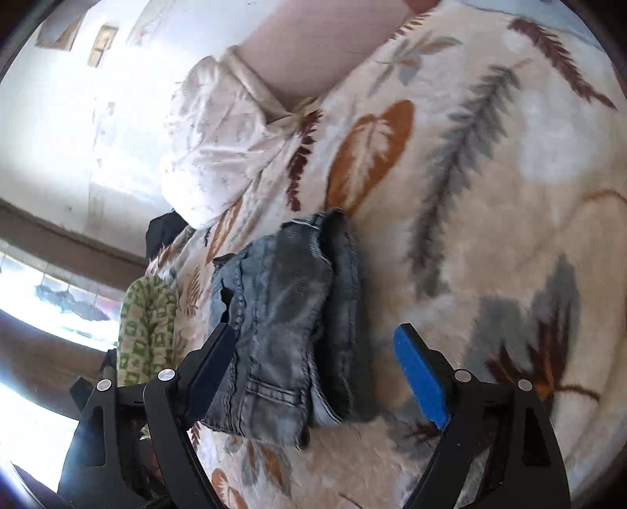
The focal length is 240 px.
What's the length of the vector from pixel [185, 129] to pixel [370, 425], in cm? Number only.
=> 60.4
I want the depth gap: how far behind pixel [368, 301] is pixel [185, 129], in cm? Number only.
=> 25.1
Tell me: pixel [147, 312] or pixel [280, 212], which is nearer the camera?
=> pixel [280, 212]
